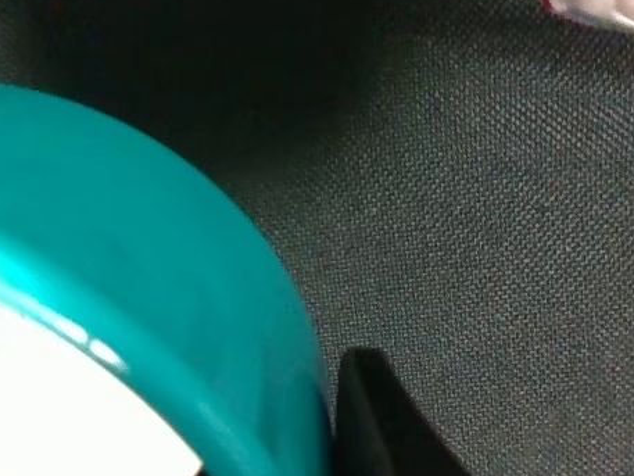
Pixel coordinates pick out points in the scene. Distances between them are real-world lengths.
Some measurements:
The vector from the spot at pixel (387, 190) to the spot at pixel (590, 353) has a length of 2.9 in.
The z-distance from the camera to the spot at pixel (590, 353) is 9.7 in.
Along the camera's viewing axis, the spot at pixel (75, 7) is 8.7 in out.
